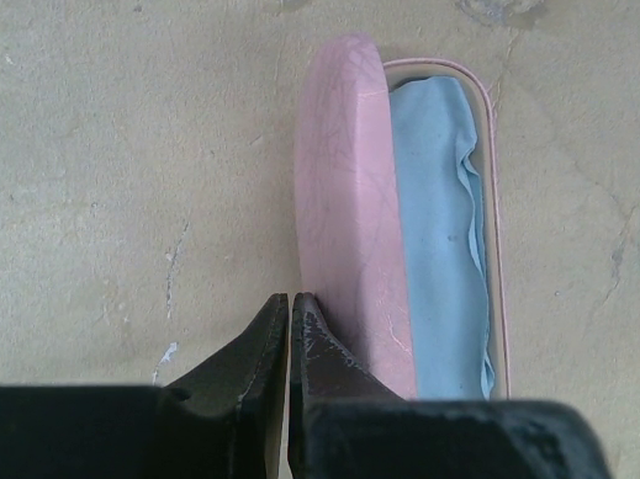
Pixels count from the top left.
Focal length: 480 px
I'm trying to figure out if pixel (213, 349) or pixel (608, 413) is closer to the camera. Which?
Pixel (213, 349)
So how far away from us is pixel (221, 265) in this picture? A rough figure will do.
Approx. 185 mm
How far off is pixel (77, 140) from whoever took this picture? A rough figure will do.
Approx. 168 mm
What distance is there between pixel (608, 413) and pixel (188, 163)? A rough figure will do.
Approx. 232 mm
